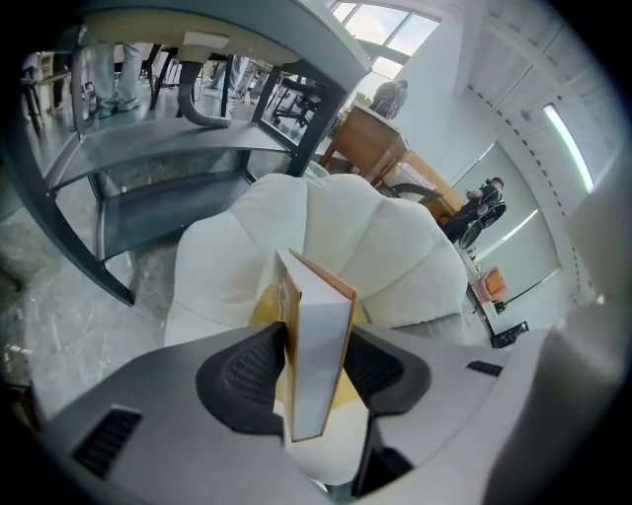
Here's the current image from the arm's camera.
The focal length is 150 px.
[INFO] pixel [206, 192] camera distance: 529 millimeters
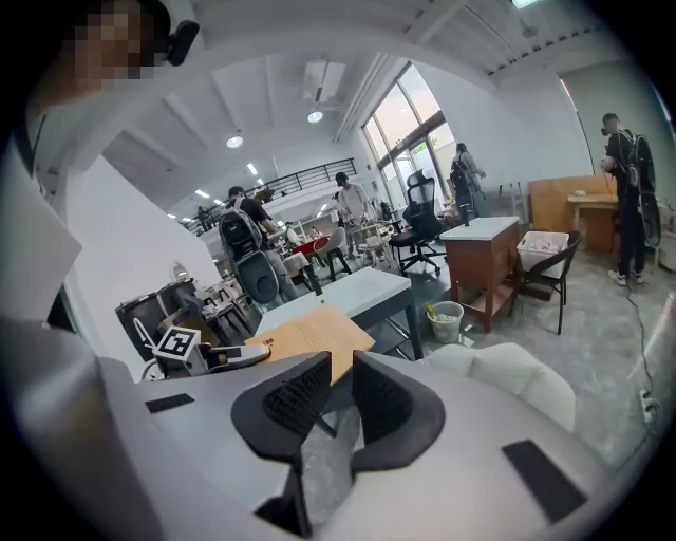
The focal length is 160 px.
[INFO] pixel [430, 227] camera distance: 1711 millimeters
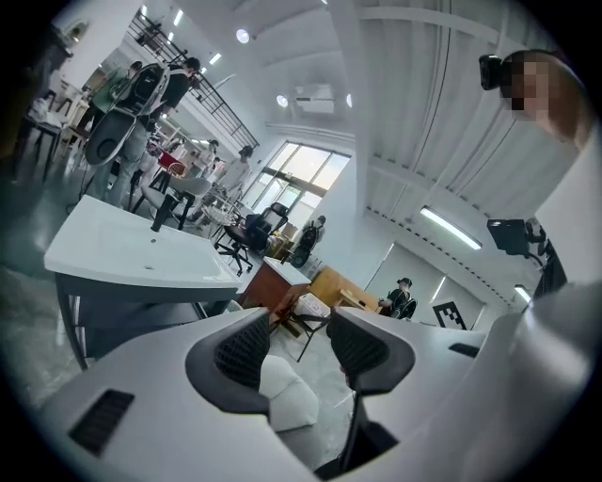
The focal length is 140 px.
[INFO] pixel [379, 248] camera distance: 3988 millimeters
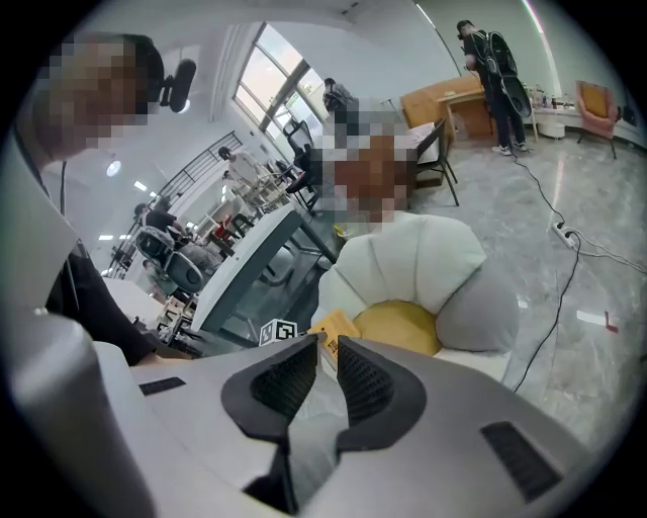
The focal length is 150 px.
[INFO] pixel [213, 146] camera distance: 4147 millimeters
